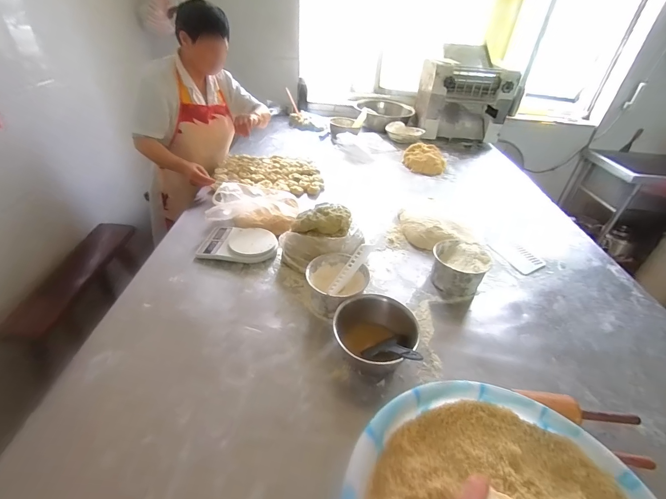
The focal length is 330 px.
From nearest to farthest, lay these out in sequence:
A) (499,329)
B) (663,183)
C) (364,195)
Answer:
(499,329) < (364,195) < (663,183)

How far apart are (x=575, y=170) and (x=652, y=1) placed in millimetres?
903

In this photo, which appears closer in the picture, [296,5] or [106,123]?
[106,123]

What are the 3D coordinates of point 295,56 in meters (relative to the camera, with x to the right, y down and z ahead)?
(-0.216, -1.119, 1.930)

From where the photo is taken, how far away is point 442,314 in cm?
85.0

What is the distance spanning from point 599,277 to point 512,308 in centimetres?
35.5

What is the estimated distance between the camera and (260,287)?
2.845ft

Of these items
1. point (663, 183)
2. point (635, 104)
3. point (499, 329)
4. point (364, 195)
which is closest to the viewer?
point (499, 329)

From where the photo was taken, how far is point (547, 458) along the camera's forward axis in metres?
0.482

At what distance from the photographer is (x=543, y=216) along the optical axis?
1338 mm

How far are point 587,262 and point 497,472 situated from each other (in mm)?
871

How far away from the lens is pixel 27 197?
1.168 m

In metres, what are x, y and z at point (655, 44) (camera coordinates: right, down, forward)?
(1.721, -1.092, 1.777)

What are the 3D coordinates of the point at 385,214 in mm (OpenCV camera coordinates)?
(193, -130, 1232)

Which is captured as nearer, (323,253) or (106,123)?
(323,253)

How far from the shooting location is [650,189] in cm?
180.7

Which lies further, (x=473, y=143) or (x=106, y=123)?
(x=473, y=143)

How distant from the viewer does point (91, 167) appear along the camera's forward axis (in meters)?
1.380

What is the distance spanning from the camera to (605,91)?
6.528 ft

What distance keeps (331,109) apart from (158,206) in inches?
47.84

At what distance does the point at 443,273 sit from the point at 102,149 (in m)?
1.459

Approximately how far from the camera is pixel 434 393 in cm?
54.1

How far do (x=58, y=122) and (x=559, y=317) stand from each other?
5.837ft
